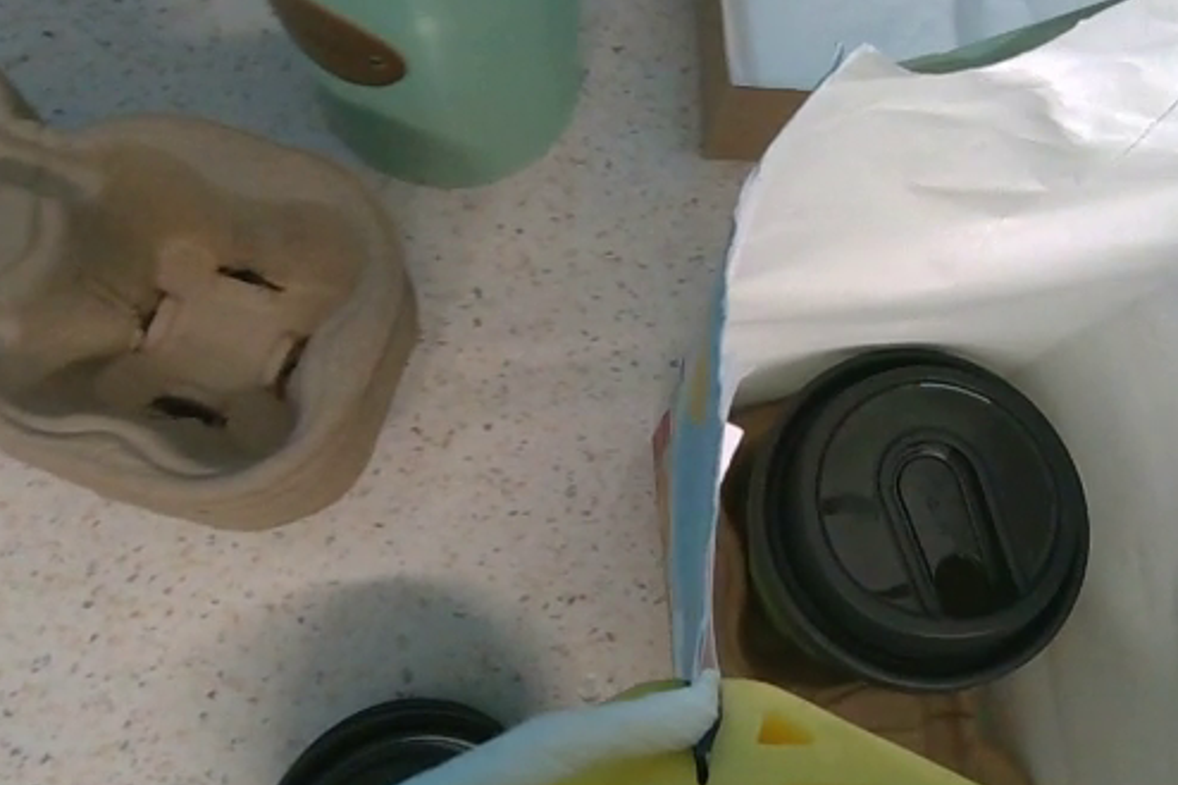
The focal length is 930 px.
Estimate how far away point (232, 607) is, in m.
0.319
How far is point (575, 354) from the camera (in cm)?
35.5
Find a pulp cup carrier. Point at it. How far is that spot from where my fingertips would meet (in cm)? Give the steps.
Where the fingertips would meet: at (704, 736), depth ≈ 9.3 cm
Pulp cup carrier: at (170, 325), depth ≈ 28.6 cm
Ahead = object depth − fingertip depth = 28.6 − 9.3 = 19.3 cm
Right of the fingertips ≈ -16.3 cm
Down from the fingertips ≈ -5.6 cm
Distance = √(ahead² + right² + down²) = √(19.3² + (-16.3)² + (-5.6)²) = 25.9 cm
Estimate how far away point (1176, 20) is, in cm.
12.9
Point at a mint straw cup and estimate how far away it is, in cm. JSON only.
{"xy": [442, 39], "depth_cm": 27.2}
